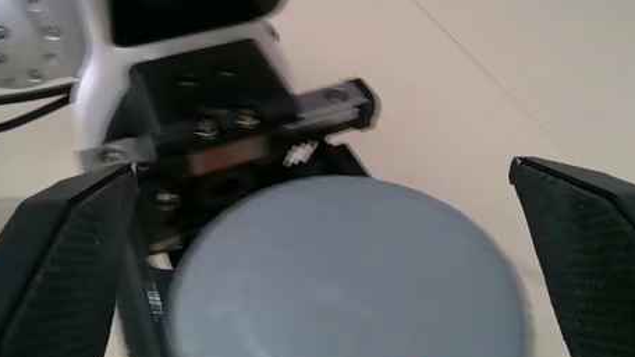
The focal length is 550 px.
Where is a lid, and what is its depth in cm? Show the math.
Position in the image: (348, 287)
Edge pixels: (166, 321), (529, 321)
Size in the image = 529 - 166 = 363 px
True size ≈ 5.4 cm
Distance from the camera = focal length × true size / size in the image = 550 × 5.4 / 363 = 8.2 cm
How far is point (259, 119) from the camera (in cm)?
13.2
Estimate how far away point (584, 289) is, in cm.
7.9
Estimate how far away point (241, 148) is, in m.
0.132
